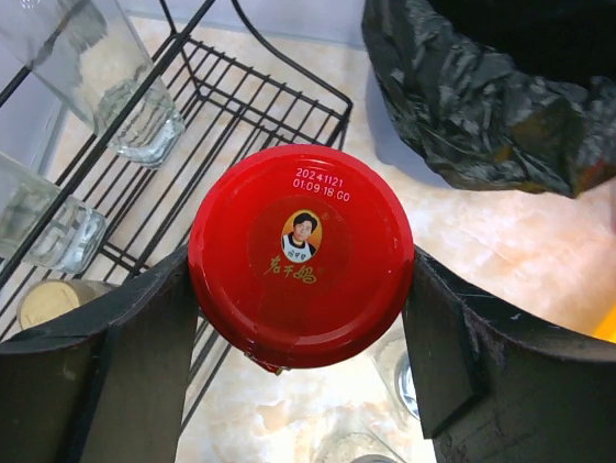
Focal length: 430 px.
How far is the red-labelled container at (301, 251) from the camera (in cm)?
12.3
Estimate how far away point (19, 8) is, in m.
0.201
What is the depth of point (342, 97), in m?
0.364
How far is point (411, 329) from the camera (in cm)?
12.7
